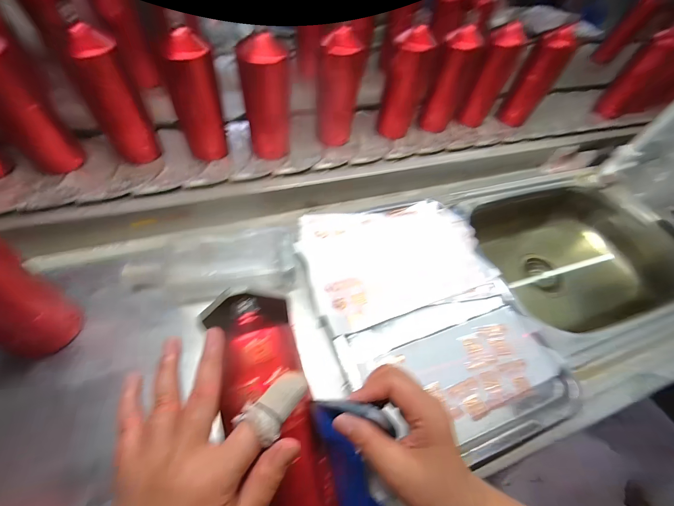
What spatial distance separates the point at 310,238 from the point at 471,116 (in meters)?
0.513

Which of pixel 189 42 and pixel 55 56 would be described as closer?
pixel 189 42

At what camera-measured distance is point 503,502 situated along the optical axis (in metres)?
0.234

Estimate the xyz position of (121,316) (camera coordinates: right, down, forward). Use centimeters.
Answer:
(-28.9, 8.5, 39.3)

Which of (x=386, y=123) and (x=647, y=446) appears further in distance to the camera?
(x=647, y=446)

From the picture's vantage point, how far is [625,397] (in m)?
0.381

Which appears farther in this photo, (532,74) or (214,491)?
(532,74)

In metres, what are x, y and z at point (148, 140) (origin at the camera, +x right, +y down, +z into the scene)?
(-0.329, -0.197, 0.512)

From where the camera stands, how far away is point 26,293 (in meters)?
0.323

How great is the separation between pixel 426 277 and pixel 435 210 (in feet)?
0.477

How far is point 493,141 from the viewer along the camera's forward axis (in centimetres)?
68.8

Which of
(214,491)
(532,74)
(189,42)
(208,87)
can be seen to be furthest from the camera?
(532,74)

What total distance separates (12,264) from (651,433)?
55.27 inches

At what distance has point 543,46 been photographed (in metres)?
0.616

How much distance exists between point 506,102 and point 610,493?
117.0 cm

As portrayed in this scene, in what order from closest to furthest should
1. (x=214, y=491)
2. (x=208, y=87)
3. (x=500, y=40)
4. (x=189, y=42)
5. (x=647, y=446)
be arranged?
(x=214, y=491) < (x=189, y=42) < (x=208, y=87) < (x=500, y=40) < (x=647, y=446)

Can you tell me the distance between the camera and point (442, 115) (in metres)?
0.651

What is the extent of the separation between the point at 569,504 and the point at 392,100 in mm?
1263

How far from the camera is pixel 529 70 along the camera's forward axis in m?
0.655

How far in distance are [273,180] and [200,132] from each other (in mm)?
148

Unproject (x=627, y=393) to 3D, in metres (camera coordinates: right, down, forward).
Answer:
(0.382, 0.184, 0.385)

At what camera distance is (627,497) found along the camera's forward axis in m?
0.901

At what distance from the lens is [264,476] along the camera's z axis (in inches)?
7.63
